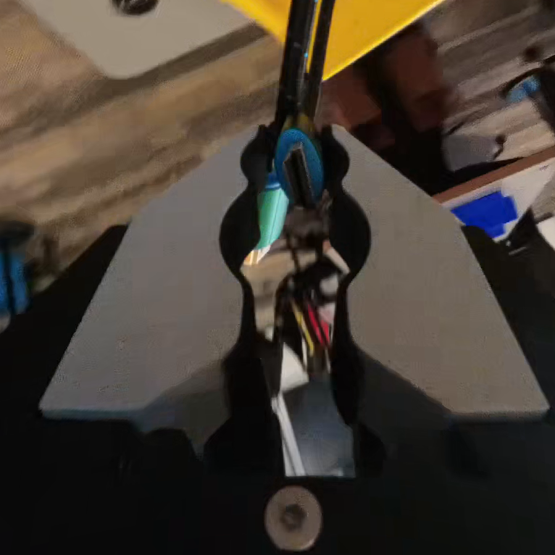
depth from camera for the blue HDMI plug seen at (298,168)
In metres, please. Approx. 0.125 metres.
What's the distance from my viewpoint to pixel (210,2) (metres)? Approx. 0.361 metres.
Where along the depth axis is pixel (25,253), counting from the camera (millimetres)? Approx. 2381 millimetres.
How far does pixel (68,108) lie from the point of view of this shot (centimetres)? Approx. 149.1 centimetres.
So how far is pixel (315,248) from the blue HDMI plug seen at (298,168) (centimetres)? Approx. 317.4 centimetres.
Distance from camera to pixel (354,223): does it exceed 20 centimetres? No.
